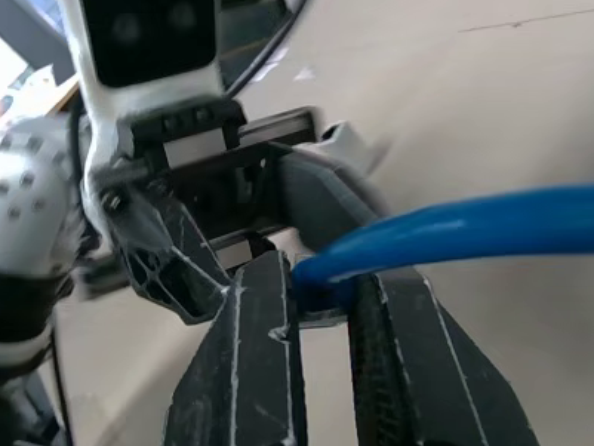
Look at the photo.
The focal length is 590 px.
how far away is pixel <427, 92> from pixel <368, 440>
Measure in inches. 13.1 inches
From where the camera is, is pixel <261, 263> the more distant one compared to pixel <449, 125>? no
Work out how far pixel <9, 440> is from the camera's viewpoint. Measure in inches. 11.9 inches
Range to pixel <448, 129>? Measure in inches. 13.1 inches
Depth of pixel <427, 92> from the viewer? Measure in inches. 14.8 inches
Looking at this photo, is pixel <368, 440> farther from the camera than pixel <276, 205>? no
